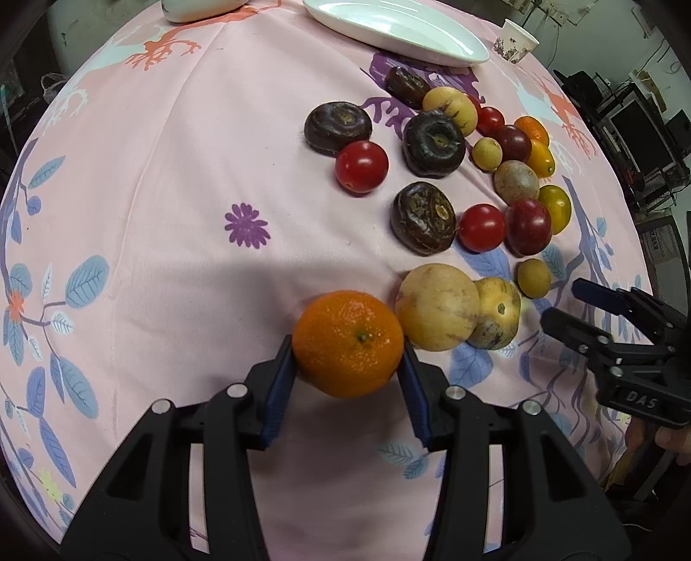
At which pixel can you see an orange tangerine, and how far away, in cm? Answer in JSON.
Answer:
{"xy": [348, 343], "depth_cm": 9.2}

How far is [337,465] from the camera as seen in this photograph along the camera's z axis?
0.108 m

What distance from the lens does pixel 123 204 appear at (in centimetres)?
11.6

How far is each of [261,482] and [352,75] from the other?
0.287 m

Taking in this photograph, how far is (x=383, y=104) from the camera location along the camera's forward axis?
0.573 ft

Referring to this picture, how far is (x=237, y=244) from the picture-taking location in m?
0.128

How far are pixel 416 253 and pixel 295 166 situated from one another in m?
0.088

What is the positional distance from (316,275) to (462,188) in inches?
4.95

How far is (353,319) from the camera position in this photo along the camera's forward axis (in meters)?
0.098

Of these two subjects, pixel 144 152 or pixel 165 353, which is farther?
pixel 144 152

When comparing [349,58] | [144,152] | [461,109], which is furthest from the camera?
[349,58]

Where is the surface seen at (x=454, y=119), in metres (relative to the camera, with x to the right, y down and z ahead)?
(0.079, -0.112, 0.156)

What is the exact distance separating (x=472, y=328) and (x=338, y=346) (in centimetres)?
6.4

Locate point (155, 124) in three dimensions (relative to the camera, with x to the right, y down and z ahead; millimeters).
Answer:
(-139, -110, 134)

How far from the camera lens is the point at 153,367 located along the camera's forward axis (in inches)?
4.02

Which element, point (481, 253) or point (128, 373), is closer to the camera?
point (128, 373)

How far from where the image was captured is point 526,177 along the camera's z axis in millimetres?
158

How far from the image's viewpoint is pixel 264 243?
13.1 cm

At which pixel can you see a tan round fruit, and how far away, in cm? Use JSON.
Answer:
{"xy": [437, 305], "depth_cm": 10.7}
